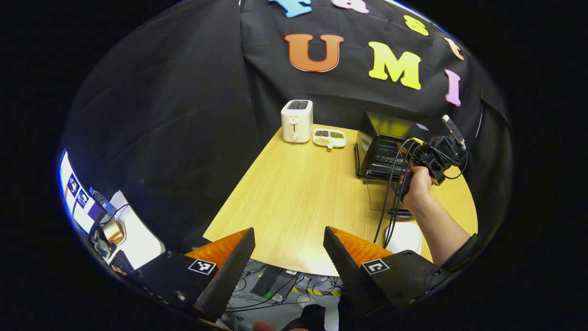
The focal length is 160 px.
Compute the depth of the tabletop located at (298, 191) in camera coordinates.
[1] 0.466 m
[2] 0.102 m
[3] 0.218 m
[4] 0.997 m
[1] 0.466 m
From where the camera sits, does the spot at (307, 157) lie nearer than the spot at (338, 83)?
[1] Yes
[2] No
[1] Yes
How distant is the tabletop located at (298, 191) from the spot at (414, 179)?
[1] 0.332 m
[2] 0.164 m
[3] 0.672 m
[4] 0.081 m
[1] 0.332 m
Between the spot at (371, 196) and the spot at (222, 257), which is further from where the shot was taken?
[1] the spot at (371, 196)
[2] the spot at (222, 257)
[1] the spot at (371, 196)
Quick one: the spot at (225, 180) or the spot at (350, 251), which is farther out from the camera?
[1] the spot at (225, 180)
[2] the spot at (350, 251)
[1] the spot at (225, 180)
